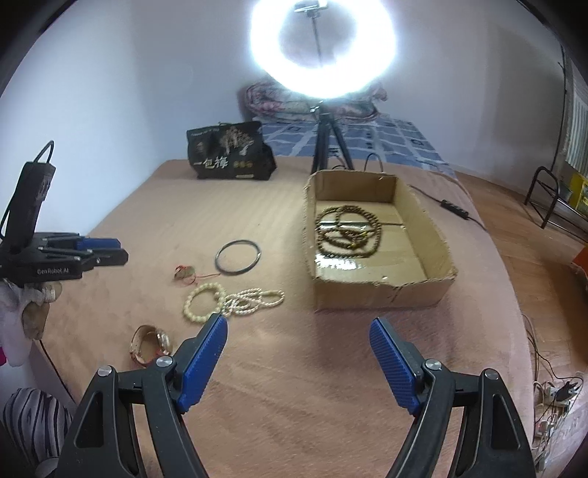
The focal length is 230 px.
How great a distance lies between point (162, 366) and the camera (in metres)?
0.066

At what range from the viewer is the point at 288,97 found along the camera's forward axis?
0.978 m

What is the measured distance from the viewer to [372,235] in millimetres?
340

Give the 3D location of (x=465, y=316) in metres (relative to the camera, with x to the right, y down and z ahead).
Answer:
(0.222, 0.080, 0.227)

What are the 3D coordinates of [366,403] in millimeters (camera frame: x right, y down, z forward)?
(69, 142, 176)

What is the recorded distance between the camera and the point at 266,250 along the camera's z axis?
0.338m

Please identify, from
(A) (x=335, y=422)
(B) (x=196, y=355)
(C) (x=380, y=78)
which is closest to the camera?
(B) (x=196, y=355)

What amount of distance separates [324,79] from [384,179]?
0.221m

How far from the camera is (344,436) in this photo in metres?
0.155

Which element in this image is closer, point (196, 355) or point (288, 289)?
point (196, 355)

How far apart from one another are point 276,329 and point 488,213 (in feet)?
4.603

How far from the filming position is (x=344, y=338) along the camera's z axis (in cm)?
23.0

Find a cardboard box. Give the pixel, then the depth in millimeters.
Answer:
(382, 294), 211 millimeters

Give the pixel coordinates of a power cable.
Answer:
(454,210)

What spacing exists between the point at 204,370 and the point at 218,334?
23mm

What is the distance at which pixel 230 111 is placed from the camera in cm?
98.9

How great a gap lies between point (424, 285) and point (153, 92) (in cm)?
92.2

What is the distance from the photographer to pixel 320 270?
0.295m

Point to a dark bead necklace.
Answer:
[347,232]

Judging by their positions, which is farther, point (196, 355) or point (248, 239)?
point (248, 239)
